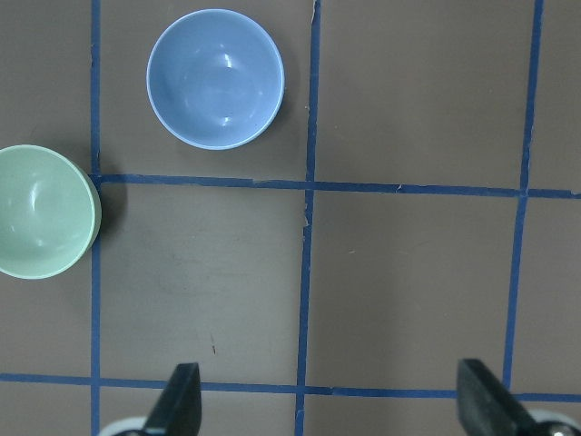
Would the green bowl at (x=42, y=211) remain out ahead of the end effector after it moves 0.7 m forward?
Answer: no
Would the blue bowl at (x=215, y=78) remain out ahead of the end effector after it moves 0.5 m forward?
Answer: no
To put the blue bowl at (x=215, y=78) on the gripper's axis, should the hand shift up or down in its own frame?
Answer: Go up.
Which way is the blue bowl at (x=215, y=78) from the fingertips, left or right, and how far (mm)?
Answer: Just about 99 mm left.
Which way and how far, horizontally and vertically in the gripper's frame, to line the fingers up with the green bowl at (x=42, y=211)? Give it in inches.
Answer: Shift 11.6 in left and 1.2 in up.
